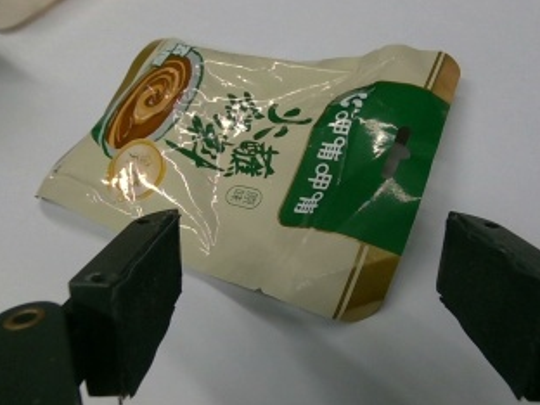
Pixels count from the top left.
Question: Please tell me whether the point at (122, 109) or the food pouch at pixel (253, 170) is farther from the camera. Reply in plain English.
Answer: Depth comparison of the point at (122, 109) and the food pouch at pixel (253, 170): the farther is the point at (122, 109).

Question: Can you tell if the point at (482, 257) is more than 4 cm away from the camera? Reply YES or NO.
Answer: YES

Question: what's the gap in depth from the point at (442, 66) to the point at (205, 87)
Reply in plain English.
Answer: Relative to the point at (442, 66), the point at (205, 87) is further back by 3.0 cm.

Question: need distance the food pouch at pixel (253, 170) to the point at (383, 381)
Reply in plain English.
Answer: The distance separating the food pouch at pixel (253, 170) and the point at (383, 381) is roughly 9.2 cm.

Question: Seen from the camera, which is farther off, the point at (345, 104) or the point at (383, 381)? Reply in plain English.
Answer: Comparing the point at (345, 104) with the point at (383, 381), the object at greater depth is the point at (345, 104).

